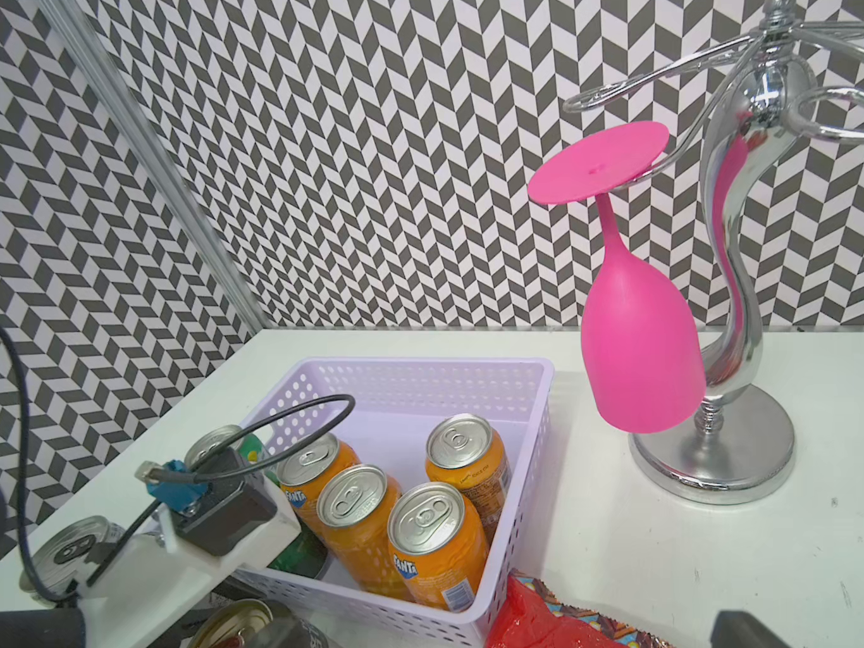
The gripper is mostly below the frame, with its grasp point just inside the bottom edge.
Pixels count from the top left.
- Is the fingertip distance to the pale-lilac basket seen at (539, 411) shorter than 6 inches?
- no
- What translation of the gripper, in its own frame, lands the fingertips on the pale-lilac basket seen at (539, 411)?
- 2.1 inches right, then 4.2 inches down, then 10.9 inches forward
